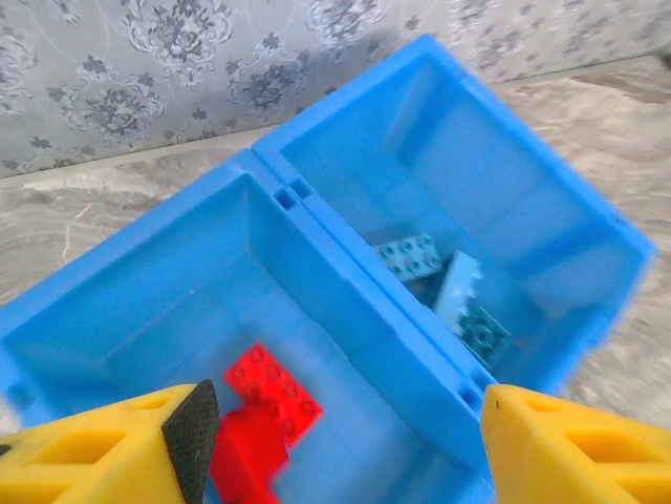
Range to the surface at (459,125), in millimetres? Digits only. 293
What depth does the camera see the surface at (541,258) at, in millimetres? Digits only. 314
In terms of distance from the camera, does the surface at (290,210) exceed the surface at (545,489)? yep
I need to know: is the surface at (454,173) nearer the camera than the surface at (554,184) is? nope
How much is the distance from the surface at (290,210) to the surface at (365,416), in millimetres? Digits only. 163
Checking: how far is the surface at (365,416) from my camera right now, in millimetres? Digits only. 291
